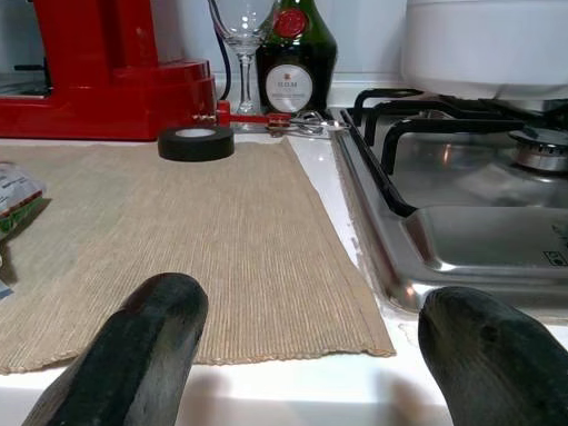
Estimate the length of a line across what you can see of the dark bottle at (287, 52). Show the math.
Actual size ≈ 9.4 cm
Edges: (256, 52), (336, 52)
Size in pixels = 336 − 256 = 80 px
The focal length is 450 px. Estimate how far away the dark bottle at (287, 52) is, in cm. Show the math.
Distance from the camera = focal length × actual size ÷ size in pixels = 450 × 9.4 ÷ 80 = 52.9 cm
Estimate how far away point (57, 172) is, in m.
0.35
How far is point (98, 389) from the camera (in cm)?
6.1
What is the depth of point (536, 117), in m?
0.43
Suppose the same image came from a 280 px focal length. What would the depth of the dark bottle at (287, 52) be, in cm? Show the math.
Distance from the camera = focal length × actual size ÷ size in pixels = 280 × 9.4 ÷ 80 = 32.9 cm
